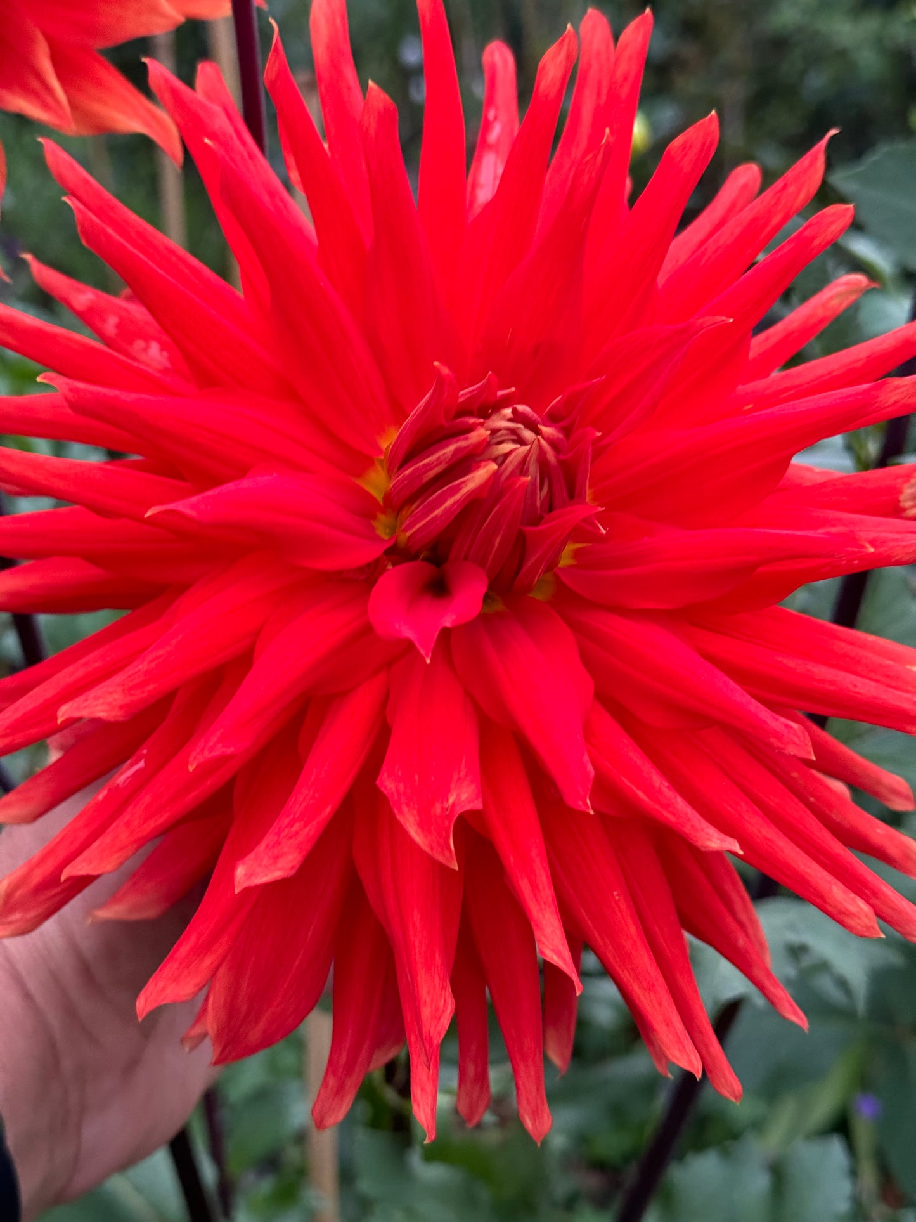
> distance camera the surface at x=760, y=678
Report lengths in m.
0.264m.
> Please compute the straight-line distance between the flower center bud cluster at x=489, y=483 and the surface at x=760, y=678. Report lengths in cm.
7.1cm.
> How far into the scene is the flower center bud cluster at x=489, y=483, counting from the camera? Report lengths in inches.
10.1in.
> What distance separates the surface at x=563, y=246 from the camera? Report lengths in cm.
26.0cm.
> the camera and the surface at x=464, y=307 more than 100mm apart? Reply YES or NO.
YES.
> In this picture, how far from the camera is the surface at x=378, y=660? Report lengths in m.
0.260m.
